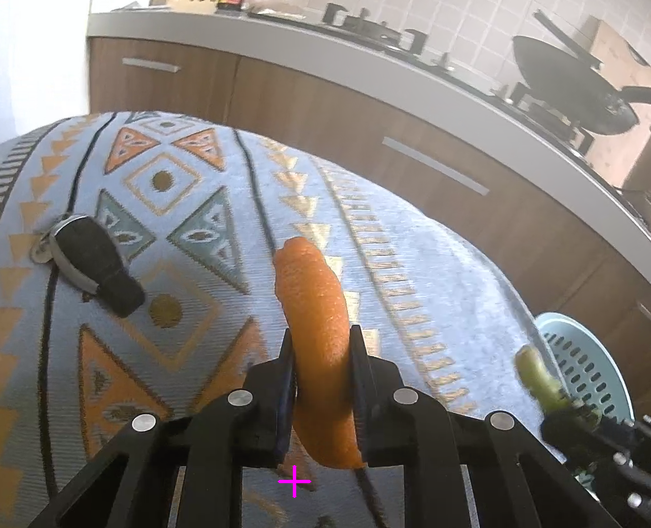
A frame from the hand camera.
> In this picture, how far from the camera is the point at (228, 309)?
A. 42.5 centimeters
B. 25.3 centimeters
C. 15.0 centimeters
C. 15.0 centimeters
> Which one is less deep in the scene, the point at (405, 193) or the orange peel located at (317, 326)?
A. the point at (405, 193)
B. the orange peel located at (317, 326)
B. the orange peel located at (317, 326)
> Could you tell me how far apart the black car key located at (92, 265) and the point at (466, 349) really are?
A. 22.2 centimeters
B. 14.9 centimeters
A. 22.2 centimeters
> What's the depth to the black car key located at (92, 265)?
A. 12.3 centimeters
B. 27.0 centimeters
A. 12.3 centimeters
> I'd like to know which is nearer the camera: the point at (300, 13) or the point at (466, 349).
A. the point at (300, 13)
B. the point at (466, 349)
B. the point at (466, 349)
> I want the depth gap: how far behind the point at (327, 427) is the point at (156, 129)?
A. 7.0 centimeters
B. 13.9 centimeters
B. 13.9 centimeters
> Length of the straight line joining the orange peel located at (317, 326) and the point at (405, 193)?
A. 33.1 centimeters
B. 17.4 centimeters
A. 33.1 centimeters
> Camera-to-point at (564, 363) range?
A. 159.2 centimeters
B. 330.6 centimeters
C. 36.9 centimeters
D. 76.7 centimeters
C. 36.9 centimeters
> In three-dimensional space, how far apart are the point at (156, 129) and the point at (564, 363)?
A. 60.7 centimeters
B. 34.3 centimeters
A. 60.7 centimeters
